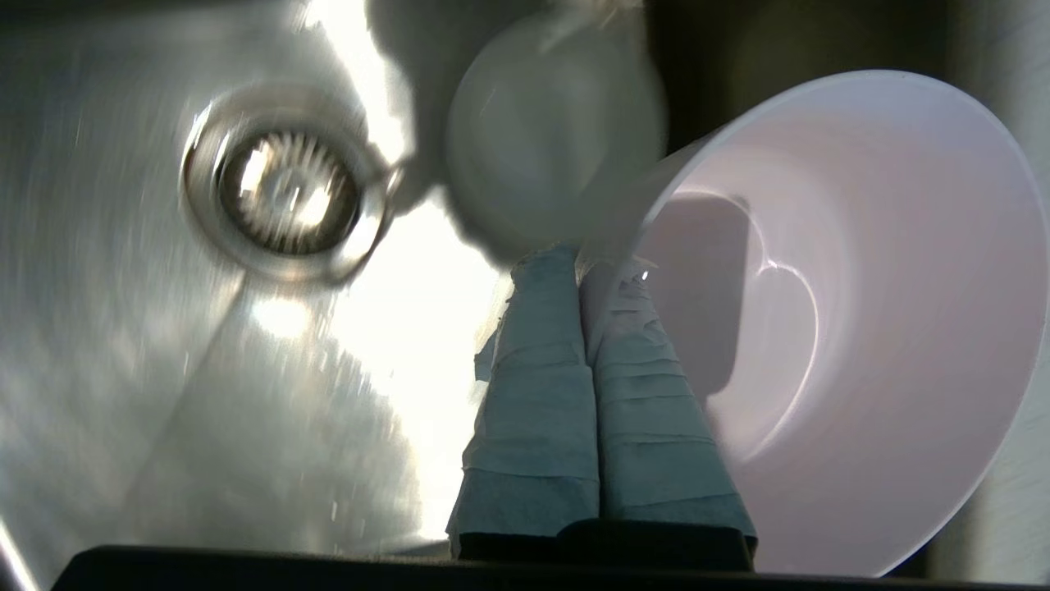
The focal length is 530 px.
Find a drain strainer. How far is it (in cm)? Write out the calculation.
Location: (285, 181)
Endpoints: (256, 271), (315, 92)
Size in pixels = √((315 − 256)² + (271 − 92)²) = 188 px
Physical size ≈ 11.6 cm
Distance = focal length × physical size ÷ size in pixels = 530 × 11.6 ÷ 188 = 32.7 cm
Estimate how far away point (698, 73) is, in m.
0.278
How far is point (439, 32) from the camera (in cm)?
31.9
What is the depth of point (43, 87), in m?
0.283
